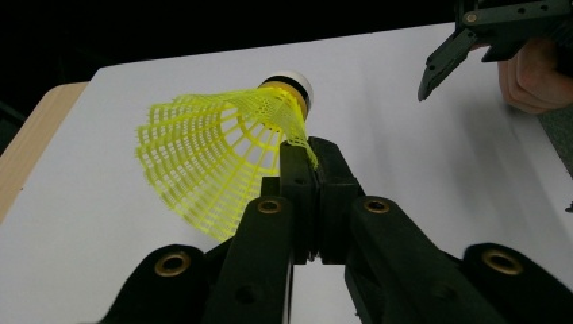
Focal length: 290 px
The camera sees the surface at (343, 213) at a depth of 8 centimeters.
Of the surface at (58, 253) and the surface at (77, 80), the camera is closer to the surface at (58, 253).
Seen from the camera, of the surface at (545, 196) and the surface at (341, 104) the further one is the surface at (341, 104).
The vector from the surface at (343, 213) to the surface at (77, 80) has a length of 148 centimeters.
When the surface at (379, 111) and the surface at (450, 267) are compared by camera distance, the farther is the surface at (379, 111).
